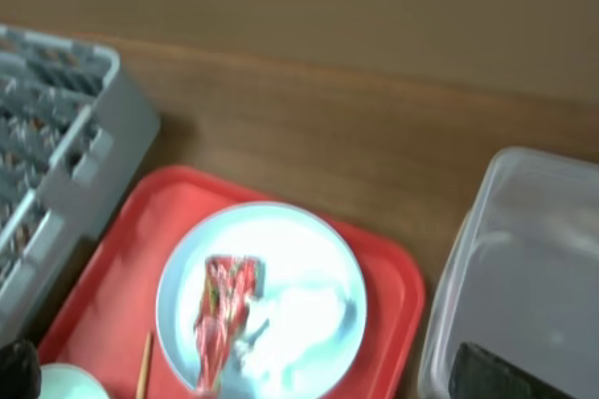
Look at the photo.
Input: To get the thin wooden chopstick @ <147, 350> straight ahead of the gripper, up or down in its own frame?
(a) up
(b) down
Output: (b)
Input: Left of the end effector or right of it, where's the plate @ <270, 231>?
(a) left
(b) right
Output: (b)
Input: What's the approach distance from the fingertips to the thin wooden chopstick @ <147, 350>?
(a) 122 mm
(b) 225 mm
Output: (b)
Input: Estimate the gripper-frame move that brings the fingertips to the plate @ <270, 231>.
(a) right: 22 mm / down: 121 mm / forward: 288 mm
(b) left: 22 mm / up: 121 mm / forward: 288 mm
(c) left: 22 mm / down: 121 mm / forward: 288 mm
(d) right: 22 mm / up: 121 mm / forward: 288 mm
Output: (a)
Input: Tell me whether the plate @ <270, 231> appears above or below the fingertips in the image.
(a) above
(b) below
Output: (a)
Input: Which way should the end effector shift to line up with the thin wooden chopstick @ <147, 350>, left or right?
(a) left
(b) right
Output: (a)
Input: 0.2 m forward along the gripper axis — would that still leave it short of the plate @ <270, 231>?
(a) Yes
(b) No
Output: (a)
